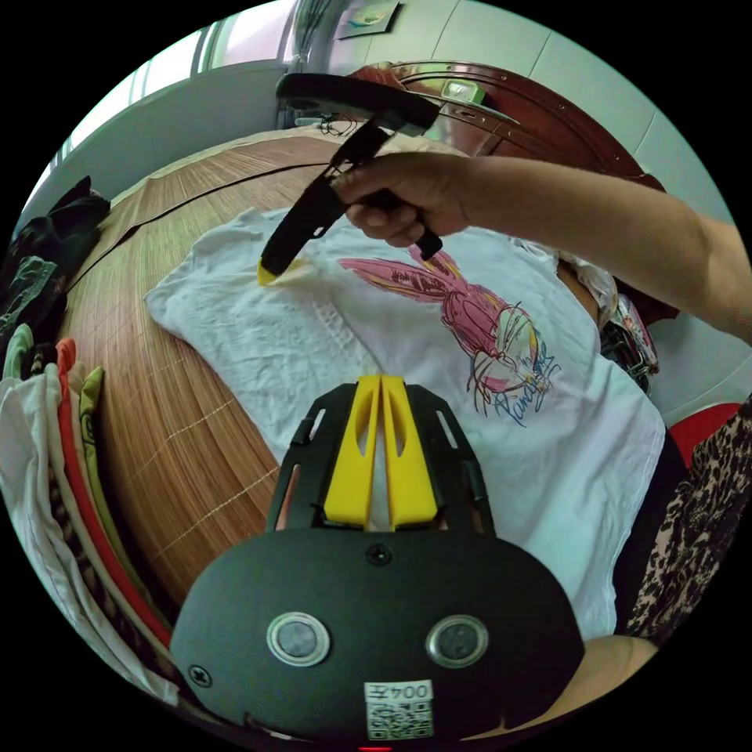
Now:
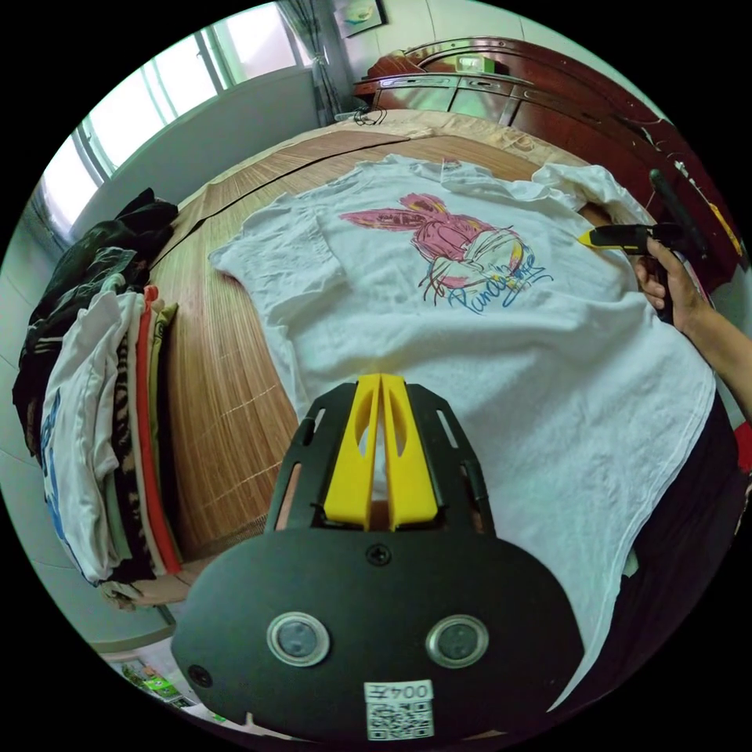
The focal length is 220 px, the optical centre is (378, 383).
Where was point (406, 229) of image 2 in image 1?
[430, 299]
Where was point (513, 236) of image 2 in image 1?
[525, 317]
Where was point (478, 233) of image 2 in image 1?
[498, 313]
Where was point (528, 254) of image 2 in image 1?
[540, 341]
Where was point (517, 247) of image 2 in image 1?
[531, 333]
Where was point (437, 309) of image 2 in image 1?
[488, 421]
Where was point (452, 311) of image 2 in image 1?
[500, 422]
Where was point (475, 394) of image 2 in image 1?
[528, 503]
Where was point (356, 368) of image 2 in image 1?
hidden
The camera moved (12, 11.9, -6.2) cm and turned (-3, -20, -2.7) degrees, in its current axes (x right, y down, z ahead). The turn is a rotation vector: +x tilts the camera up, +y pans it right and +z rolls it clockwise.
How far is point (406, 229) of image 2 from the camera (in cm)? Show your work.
Match in image 1: (430, 299)
Lens distortion: too large to triangulate
Depth by eye ≈ 28.9 cm
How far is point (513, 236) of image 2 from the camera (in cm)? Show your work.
Match in image 1: (525, 317)
Lens distortion: too large to triangulate
Depth by eye ≈ 25.5 cm
